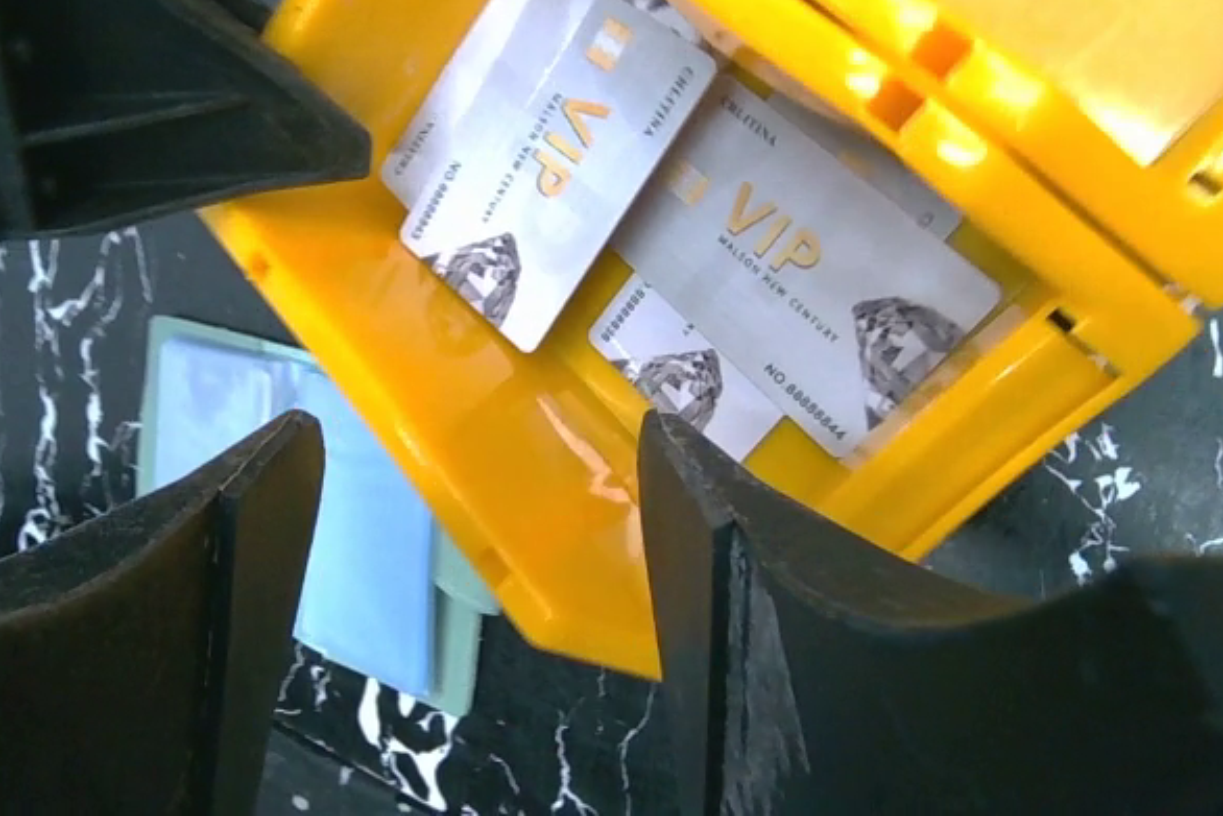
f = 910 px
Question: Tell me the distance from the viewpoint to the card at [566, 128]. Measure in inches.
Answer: About 8.8 inches.

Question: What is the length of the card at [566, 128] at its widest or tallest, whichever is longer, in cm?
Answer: About 8.2 centimeters.

